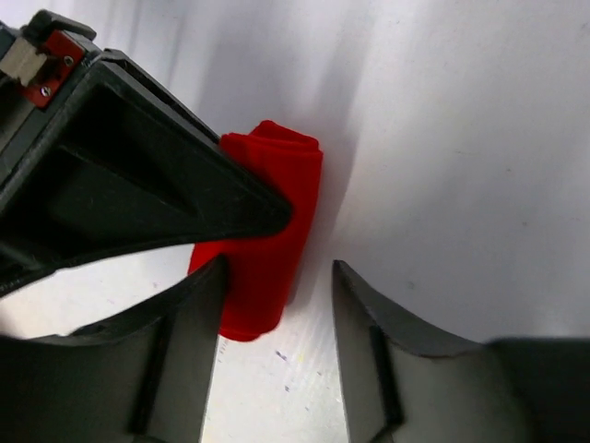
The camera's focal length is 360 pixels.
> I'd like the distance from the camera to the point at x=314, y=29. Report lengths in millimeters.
164
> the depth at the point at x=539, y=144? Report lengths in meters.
0.118
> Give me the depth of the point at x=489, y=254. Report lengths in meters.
0.126
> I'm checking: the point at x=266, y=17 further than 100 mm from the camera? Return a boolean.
True
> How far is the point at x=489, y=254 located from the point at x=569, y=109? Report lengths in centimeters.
5.2
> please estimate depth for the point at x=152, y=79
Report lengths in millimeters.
139
